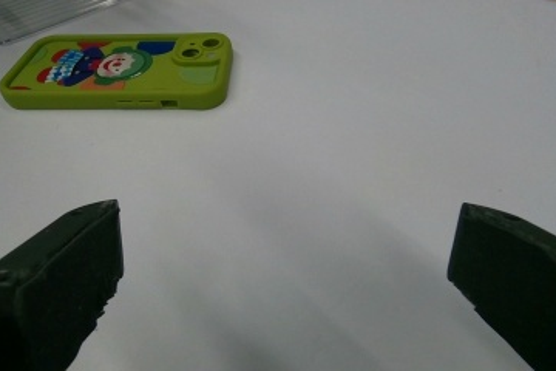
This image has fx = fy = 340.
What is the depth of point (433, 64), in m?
0.239
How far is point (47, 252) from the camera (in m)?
0.063
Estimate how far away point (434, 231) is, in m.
0.156
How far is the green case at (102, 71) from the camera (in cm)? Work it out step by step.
Real size ~ 15.4 cm
Endpoints: (10, 71), (229, 71)
Size in the image = 229 - 10 = 219 px
Distance from the camera = focal length * real size / size in the image = 340 * 15.4 / 219 = 23.9 cm
